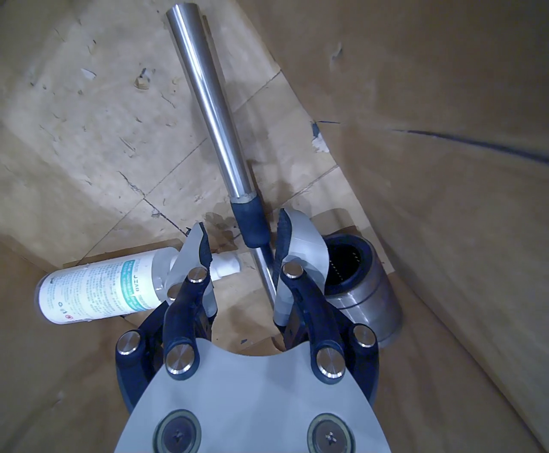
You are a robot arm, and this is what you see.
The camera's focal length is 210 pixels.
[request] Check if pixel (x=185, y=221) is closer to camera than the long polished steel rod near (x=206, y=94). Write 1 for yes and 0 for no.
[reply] 0
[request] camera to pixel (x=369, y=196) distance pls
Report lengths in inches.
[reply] 4.4 in
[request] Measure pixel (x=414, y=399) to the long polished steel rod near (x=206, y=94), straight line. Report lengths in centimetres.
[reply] 20.8 cm
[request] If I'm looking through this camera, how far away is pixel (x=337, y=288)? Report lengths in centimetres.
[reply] 12.3 cm
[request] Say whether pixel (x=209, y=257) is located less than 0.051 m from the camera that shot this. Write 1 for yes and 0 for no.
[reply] 0
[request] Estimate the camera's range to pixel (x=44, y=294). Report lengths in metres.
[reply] 0.133 m
